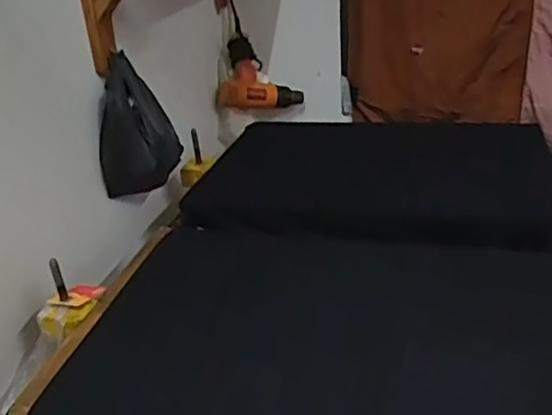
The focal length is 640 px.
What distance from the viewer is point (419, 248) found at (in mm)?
935

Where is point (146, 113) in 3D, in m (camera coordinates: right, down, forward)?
(-0.225, -0.163, 1.107)

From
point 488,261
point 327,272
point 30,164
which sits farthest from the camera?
point 30,164

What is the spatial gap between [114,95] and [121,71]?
43 mm

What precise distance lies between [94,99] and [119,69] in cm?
7.7

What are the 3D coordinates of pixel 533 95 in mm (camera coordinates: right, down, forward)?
(603, -262, 1493)

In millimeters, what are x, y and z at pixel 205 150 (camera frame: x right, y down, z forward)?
(-181, -146, 1631)

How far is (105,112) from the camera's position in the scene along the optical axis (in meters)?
1.121

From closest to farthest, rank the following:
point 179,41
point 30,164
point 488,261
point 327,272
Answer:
point 488,261
point 327,272
point 30,164
point 179,41

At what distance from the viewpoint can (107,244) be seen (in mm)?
1222

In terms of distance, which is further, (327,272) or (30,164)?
(30,164)

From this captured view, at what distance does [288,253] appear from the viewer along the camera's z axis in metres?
1.040

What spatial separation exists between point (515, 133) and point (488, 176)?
123mm

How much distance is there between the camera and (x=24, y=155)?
1.110 metres

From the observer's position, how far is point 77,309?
0.890m

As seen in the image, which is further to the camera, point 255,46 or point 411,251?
point 255,46

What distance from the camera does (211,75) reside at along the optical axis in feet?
5.127

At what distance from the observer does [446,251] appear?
92.9 cm

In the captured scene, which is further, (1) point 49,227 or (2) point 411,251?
(1) point 49,227

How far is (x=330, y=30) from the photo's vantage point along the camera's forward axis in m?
1.508

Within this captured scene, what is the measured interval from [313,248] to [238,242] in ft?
0.453

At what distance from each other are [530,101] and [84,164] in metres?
1.051

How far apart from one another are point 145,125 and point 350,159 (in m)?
0.380
